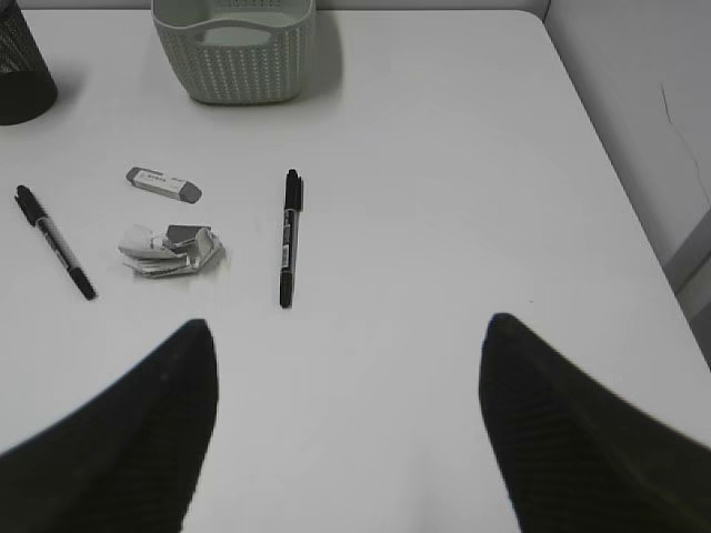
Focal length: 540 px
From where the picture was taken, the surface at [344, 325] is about 39.2 cm away.
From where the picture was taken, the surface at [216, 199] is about 46.7 cm away.
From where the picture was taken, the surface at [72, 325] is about 38.8 cm away.
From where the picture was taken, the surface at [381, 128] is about 53.1 cm away.
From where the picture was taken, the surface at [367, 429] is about 34.7 cm away.
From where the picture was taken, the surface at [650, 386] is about 37.0 cm away.
